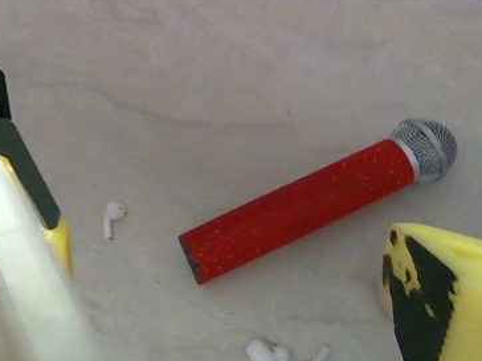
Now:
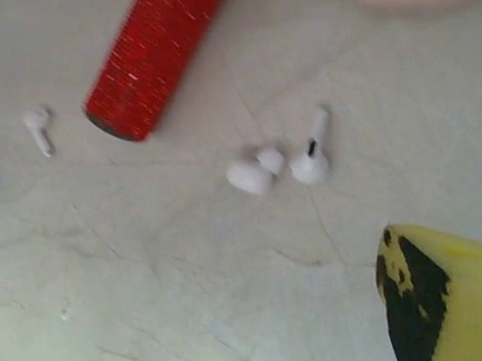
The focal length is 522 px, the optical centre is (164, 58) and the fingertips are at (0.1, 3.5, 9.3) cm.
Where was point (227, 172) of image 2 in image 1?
[249, 344]
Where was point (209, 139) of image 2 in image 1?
[240, 314]
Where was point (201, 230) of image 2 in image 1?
out of view
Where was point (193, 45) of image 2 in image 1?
[267, 251]
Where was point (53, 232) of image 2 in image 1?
[79, 294]
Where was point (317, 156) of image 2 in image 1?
out of view
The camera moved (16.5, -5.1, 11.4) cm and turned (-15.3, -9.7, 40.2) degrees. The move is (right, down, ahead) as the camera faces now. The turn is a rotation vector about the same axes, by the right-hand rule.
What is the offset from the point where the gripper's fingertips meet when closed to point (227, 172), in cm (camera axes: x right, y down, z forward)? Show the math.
Match in image 1: (249, 344)
Lens distortion: small
Without the rotation = (249, 344) rotated by (15.3, 9.7, -40.2) degrees = (445, 60)
Parallax in x = 445 − 227 = 218 px
Pixels from centre = 445 − 164 = 281 px
Depth = (focal length × move right − pixels from centre × move ahead) / parallax = (522 × 16.5 − 281 × 11.4) / 218 = (8613 − 3203.4) / 218 = 5409.6 / 218 = 24.8 cm
Right of the camera = (x − centre x) × depth / focal length = (227 − 164) × 24.8 / 522 = 3.0 cm
Down from the camera = (y − centre y) × depth / focal length = (172 − 58) × 24.8 / 522 = 5.4 cm
Offset = (right, down, depth) − fingertips = (3.0, 5.4, 24.8) − (0.1, 3.5, 9.3) = (2.9, 1.9, 15.5) cm
Would closing now pinch that exact spot? no
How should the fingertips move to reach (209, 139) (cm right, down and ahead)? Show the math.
Match in image 1: (240, 314)
Lens distortion: small
Without the rotation = (240, 314) rotated by (15.3, 9.7, -40.2) degrees = (420, 43)
Parallax in x = 420 − 209 = 211 px
Pixels from centre = 420 − 164 = 256 px
Depth = (focal length × move right − pixels from centre × move ahead) / parallax = (522 × 16.5 − 256 × 11.4) / 211 = (8613 − 2918.4) / 211 = 5694.6 / 211 = 27.0 cm
Right of the camera = (x − centre x) × depth / focal length = (209 − 164) × 27.0 / 522 = 2.3 cm
Down from the camera = (y − centre y) × depth / focal length = (139 − 58) × 27.0 / 522 = 4.2 cm
Offset = (right, down, depth) − fingertips = (2.3, 4.2, 27.0) − (0.1, 3.5, 9.3) = (2.2, 0.7, 17.7) cm
Would closing now pinch that exact spot? no
